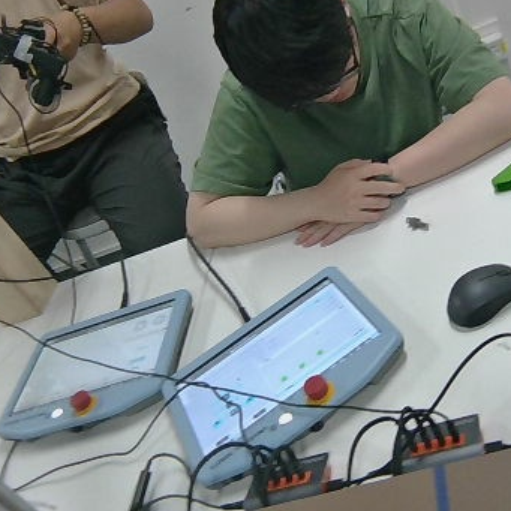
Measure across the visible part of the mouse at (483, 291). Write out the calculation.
Real size ≈ 6.0 cm
Edge pixels: (468, 272), (498, 311)
Size in pixels = √((498 - 468)² + (311 - 272)²) = 49 px
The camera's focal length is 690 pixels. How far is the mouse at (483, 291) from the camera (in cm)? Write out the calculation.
Depth = focal length · real size / size in pixels = 690 · 6.0 / 49 = 84.5 cm
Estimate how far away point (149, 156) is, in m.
1.56
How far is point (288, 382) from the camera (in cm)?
86.1
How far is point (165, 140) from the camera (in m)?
1.65
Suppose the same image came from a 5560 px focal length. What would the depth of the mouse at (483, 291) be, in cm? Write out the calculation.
Depth = focal length · real size / size in pixels = 5560 · 6.0 / 49 = 680.8 cm
